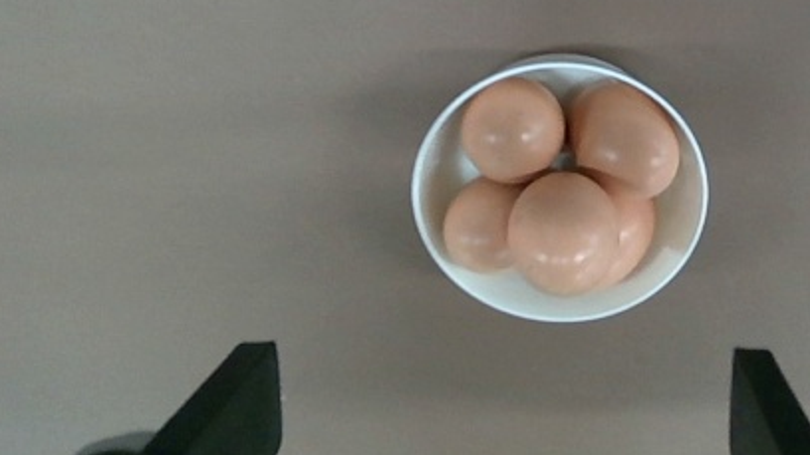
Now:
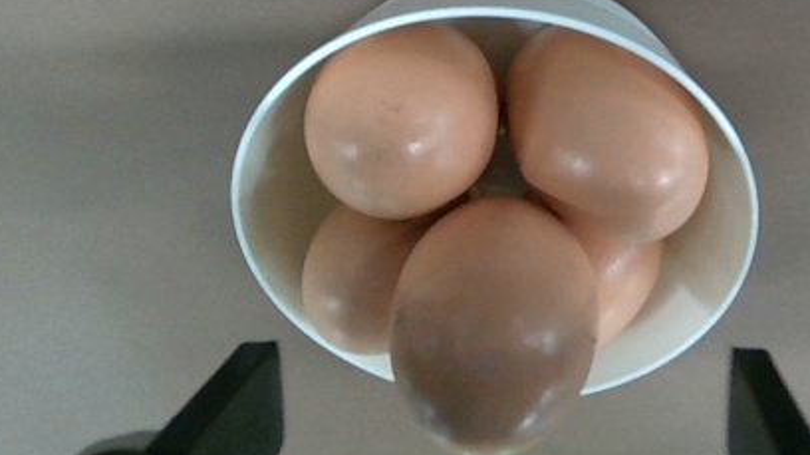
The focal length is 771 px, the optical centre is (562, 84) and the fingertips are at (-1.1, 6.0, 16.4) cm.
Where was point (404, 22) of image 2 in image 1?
[518, 72]
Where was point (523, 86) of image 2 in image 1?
[578, 114]
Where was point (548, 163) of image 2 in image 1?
[593, 152]
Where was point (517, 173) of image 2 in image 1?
[573, 160]
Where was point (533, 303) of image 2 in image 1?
[585, 218]
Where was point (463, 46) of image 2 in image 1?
[546, 92]
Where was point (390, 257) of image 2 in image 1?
[503, 206]
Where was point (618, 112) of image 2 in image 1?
[632, 125]
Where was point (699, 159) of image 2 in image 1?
[674, 153]
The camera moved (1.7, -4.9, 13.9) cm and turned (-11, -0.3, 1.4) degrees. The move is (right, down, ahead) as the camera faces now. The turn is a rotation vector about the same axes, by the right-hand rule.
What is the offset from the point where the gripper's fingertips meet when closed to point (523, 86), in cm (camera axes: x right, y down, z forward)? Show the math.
In image 1: (578, 114)
Lens distortion: small
Without the rotation = (578, 114) rotated by (11, 0.3, -1.4) degrees = (581, -35)
Disparity in y = -35 - 86 = -121 px
Pixels from centre = -35 - 84 = -119 px
Depth = (focal length * move down - pixels from centre * move ahead) / disparity = (771 * (-4.9) - (-119) * 13.9) / (-121) = (-3777.9 - (-1654.1)) / (-121) = -2123.8 / (-121) = 17.6 cm
Right of the camera = (x - centre x) * depth / focal length = (523 - 562) * 17.6 / 771 = -0.9 cm
Down from the camera = (y - centre y) * depth / focal length = (86 - 84) * 17.6 / 771 = 0.0 cm
From the fingertips = (right, down, depth) - fingertips = (-0.9, 0.0, 17.6) - (-1.1, 6.0, 16.4) = (0.2, -6.0, 1.2) cm
Between the fingers? no
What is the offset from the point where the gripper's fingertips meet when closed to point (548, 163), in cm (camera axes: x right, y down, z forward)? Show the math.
In image 1: (593, 152)
Lens distortion: small
Without the rotation = (593, 152) rotated by (11, 0.3, -1.4) degrees = (597, 3)
Disparity in y = 3 - 163 = -160 px
Pixels from centre = 3 - 84 = -81 px
Depth = (focal length * move down - pixels from centre * move ahead) / disparity = (771 * (-4.9) - (-81) * 13.9) / (-160) = (-3777.9 - (-1125.9)) / (-160) = -2652 / (-160) = 16.6 cm
Right of the camera = (x - centre x) * depth / focal length = (548 - 562) * 16.6 / 771 = -0.3 cm
Down from the camera = (y - centre y) * depth / focal length = (163 - 84) * 16.6 / 771 = 1.7 cm
From the fingertips = (right, down, depth) - fingertips = (-0.3, 1.7, 16.6) - (-1.1, 6.0, 16.4) = (0.8, -4.3, 0.2) cm
Between the fingers? no
